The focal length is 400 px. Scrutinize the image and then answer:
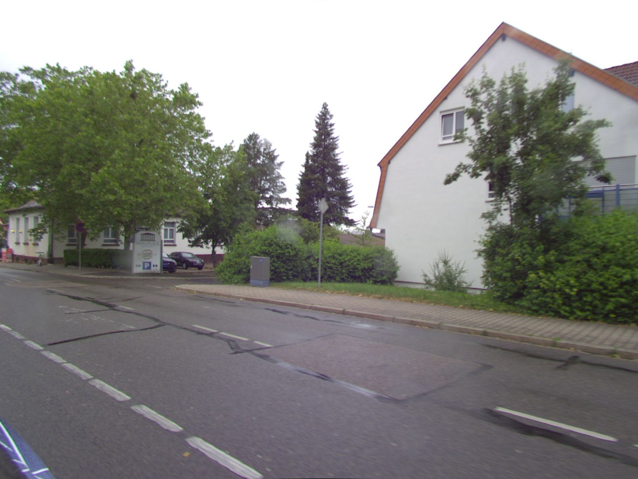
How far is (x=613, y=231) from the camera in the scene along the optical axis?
7.78 meters

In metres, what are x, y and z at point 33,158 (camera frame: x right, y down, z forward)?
(-15.48, -4.29, 21.74)

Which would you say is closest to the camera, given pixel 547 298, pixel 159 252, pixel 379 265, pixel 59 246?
pixel 547 298

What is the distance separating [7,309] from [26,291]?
5.42m

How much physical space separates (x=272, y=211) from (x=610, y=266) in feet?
155

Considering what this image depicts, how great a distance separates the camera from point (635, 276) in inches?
290

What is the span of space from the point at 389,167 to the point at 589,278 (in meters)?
13.2

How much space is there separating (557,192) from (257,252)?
10.8 m

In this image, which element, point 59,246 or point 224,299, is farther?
point 59,246

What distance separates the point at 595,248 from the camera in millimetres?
7997

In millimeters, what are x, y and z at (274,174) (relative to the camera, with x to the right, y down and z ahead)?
(-6024, -8688, 54525)

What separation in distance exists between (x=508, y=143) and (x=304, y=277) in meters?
10.1

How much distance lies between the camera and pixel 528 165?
1010 centimetres

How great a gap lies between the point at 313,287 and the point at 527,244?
23.3 ft

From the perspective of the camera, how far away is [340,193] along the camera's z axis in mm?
44545

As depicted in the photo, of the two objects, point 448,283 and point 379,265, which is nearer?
point 448,283

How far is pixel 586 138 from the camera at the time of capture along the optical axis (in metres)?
8.77

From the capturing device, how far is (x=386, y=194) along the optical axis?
66.8 ft

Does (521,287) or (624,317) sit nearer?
(624,317)

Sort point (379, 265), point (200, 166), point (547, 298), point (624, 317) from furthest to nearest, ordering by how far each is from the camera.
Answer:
point (200, 166) > point (379, 265) > point (547, 298) > point (624, 317)

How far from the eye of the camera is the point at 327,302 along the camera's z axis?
10757 mm

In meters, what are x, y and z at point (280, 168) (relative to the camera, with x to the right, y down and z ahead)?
(-5.38, -9.63, 55.44)

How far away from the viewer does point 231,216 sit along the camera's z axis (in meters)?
25.5
